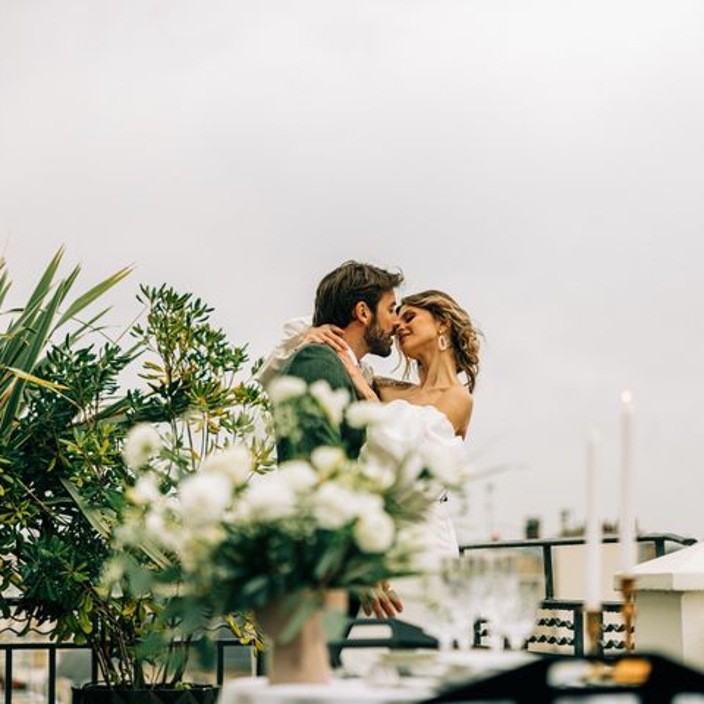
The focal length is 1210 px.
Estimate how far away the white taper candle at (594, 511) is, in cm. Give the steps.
Edge pixels: (594, 431), (593, 610)
True size ≈ 27.4 cm
Size in the image = √((594 − 593)² + (610 − 431)²) = 179 px
Depth = focal length × true size ÷ size in the image = 1210 × 27.4 ÷ 179 = 185.2 cm
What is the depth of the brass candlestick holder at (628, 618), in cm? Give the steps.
Edge pixels: (627, 575), (628, 651)
True size ≈ 12.6 cm
Size in the image = √((628 − 627)² + (651 − 575)²) = 76 px
Depth = focal length × true size ÷ size in the image = 1210 × 12.6 ÷ 76 = 200.6 cm
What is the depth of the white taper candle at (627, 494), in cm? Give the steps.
Edge pixels: (627, 391), (627, 576)
True size ≈ 28.1 cm
Size in the image = 576 − 391 = 185 px
Depth = focal length × true size ÷ size in the image = 1210 × 28.1 ÷ 185 = 183.8 cm
